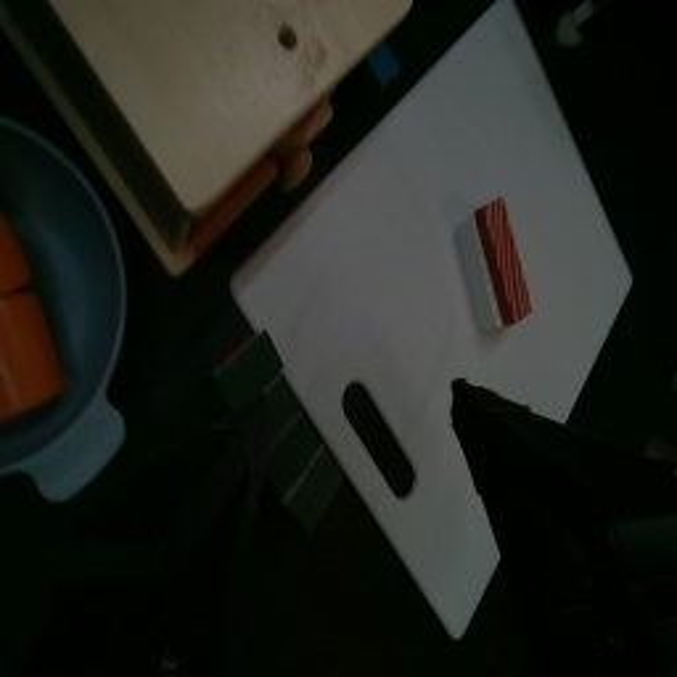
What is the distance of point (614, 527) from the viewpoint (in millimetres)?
71

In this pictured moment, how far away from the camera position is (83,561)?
0.070m

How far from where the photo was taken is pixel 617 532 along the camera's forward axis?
7.1 cm

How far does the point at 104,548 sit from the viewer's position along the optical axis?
0.233ft

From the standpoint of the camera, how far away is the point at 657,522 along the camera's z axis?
0.071m

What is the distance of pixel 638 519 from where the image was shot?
7.1 cm

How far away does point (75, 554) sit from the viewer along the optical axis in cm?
7.1
